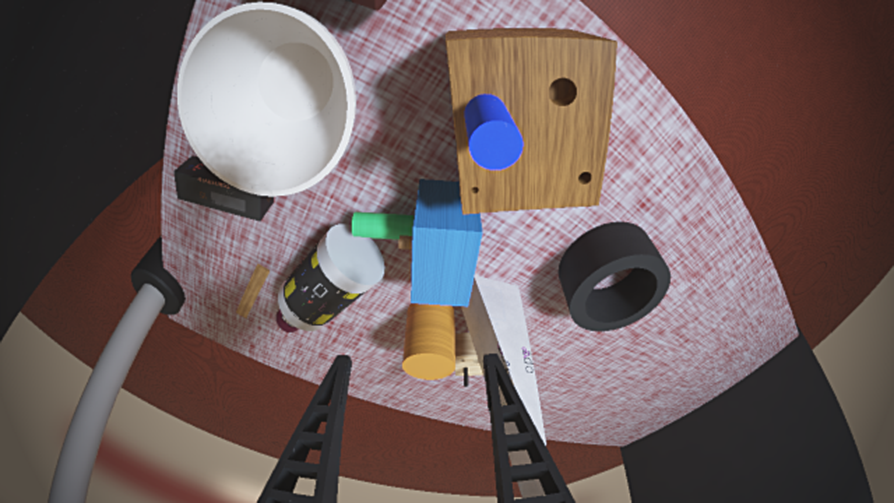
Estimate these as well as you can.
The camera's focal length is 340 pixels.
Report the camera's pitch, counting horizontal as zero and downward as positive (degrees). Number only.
50
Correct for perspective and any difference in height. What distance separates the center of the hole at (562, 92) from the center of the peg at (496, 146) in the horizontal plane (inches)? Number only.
1.6
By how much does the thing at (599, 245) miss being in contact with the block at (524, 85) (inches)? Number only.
3.3
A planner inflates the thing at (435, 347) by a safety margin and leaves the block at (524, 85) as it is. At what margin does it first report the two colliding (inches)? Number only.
6.2
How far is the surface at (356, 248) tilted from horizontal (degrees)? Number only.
90
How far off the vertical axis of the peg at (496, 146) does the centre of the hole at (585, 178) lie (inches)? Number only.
2.7
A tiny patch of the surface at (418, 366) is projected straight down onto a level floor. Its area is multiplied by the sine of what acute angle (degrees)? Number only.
90
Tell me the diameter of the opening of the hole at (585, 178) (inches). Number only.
0.3
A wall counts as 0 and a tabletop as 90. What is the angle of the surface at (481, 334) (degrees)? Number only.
14
